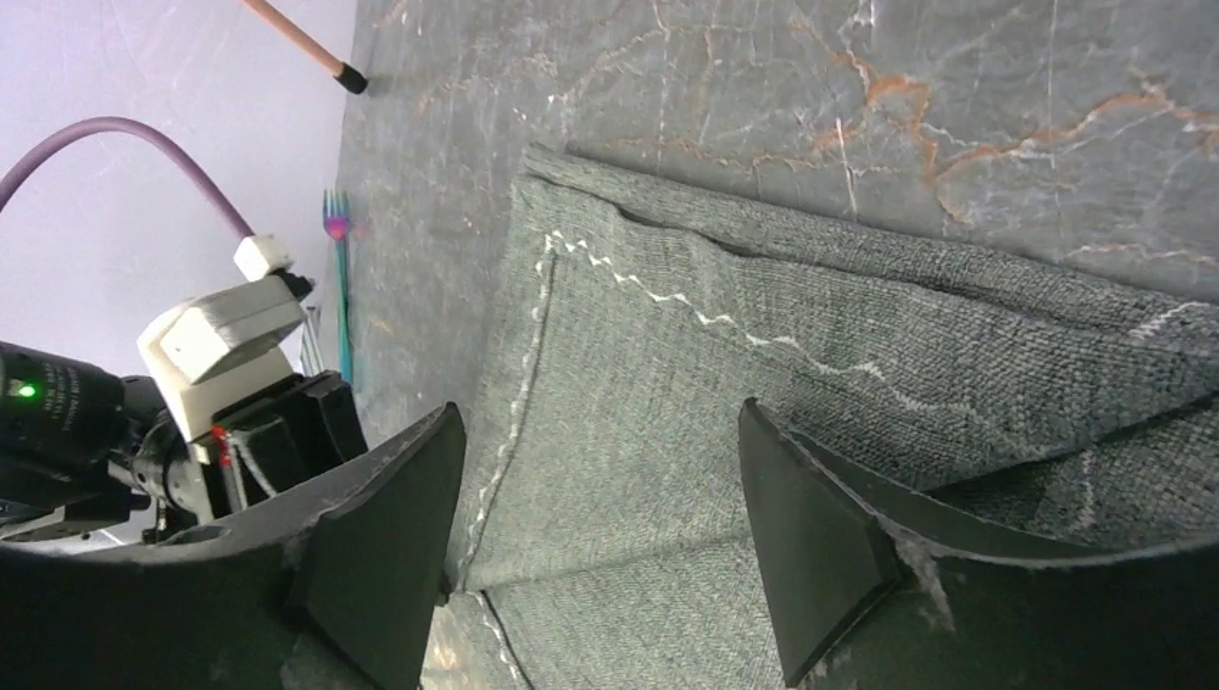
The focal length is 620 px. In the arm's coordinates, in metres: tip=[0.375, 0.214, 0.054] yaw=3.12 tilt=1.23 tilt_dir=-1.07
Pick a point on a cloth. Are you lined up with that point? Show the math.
Cloth: pixel (1005, 377)
Going straight down, the gripper lands at: (738, 412)
Error right in the picture ~ 0.072 m
Error up in the picture ~ 0.009 m
Picture right, in the arm's axes = (cos(yaw), sin(yaw)) = (cos(3.12), sin(3.12)) = (-1.000, 0.022)
Picture up, in the arm's axes = (-sin(yaw), cos(yaw)) = (-0.022, -1.000)
Move = error right * picture right + error up * picture up = 0.072 * (-1.000, 0.022) + 0.009 * (-0.022, -1.000) = (-0.072, -0.007) m
Target = tip + move = (0.375, 0.214) + (-0.072, -0.007) = (0.303, 0.207) m
Length of the move = sqrt((-0.072)**2 + (-0.007)**2) = 0.072 m
Lined up (within 0.02 m)? 0.072 >= 0.02, so no
